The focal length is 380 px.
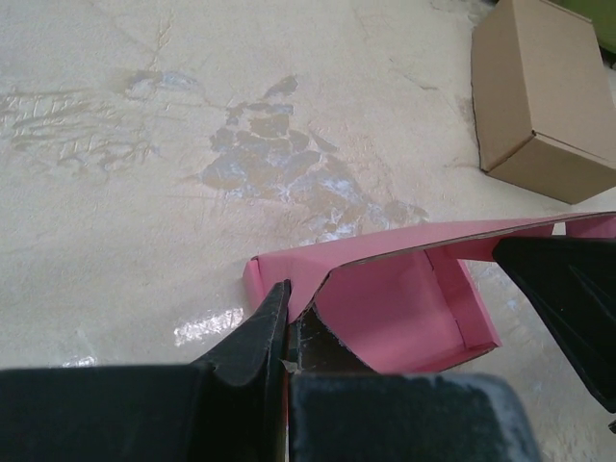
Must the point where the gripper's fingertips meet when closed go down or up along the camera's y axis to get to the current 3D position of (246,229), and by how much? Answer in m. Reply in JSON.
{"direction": "up", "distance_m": 0.027}

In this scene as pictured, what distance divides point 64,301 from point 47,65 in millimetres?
151

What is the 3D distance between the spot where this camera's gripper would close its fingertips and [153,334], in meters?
0.087

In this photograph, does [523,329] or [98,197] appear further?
[523,329]

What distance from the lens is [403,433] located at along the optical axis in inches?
1.19

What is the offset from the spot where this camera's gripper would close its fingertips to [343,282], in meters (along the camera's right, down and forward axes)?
(0.025, 0.004, 0.074)

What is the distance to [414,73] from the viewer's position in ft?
1.074

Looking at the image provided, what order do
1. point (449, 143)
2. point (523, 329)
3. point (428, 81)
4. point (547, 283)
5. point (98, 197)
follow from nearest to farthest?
point (547, 283), point (98, 197), point (523, 329), point (449, 143), point (428, 81)

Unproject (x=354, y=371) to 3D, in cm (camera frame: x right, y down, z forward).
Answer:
(0.8, 2.7, 7.4)

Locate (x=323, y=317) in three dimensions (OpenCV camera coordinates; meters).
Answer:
(0.006, 0.047, 0.214)

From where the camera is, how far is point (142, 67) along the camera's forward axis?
0.814 ft

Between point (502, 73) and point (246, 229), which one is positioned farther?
point (502, 73)

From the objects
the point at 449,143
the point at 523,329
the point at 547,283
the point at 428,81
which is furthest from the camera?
the point at 428,81

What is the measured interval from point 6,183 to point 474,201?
300mm

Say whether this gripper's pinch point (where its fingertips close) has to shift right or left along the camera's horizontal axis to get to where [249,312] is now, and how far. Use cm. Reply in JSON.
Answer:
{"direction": "left", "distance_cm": 2.7}

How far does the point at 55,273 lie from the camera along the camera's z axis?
0.185 m

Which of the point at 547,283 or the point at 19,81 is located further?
the point at 19,81

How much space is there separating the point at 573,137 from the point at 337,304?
0.214m

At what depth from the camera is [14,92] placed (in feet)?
0.709

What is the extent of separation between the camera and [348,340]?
214 mm

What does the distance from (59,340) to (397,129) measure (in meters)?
0.258

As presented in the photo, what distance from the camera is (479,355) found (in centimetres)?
22.2

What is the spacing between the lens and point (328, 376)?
0.033m

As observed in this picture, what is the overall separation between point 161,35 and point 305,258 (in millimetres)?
227

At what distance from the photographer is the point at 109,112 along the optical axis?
0.228 metres

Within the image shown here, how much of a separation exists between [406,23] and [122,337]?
1.163ft

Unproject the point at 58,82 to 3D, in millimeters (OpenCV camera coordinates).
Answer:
(-156, -93, 227)
